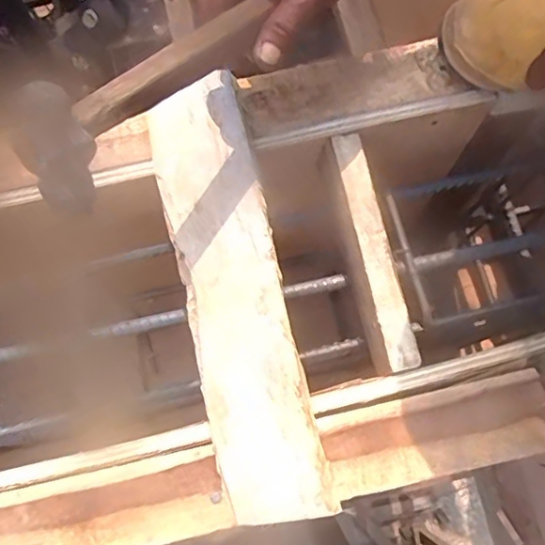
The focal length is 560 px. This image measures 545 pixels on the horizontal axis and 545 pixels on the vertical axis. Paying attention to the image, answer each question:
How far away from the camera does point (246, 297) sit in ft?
1.347

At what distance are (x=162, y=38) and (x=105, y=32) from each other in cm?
22.1

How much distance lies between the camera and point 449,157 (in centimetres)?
56.9

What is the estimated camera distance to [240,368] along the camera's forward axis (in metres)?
0.401

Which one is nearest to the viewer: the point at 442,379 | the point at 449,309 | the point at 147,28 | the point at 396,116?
the point at 442,379

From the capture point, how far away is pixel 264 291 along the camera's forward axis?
0.411 m

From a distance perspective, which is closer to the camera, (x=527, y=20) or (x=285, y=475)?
(x=285, y=475)

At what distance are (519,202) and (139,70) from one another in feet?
1.665

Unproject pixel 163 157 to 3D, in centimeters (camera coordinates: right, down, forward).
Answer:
(-8.5, -9.0, 43.8)

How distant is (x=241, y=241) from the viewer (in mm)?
424

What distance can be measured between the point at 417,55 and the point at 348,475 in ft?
1.141

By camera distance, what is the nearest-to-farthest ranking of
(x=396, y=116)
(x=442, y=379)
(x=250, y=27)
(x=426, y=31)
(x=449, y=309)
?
1. (x=250, y=27)
2. (x=442, y=379)
3. (x=396, y=116)
4. (x=449, y=309)
5. (x=426, y=31)

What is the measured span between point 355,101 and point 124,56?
6.065 ft

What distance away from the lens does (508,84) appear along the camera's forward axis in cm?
43.8

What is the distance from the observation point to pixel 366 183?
1.468ft

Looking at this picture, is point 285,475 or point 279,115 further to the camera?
point 279,115

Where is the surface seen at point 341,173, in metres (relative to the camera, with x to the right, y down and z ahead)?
(0.056, -0.081, 0.455)

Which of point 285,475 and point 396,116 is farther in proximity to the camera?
point 396,116

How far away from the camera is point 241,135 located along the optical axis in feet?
1.457

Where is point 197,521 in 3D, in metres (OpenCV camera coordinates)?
(-0.052, 0.174, 0.390)

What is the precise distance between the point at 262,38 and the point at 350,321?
0.478 meters

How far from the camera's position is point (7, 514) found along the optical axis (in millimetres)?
396

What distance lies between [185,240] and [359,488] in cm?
21.9
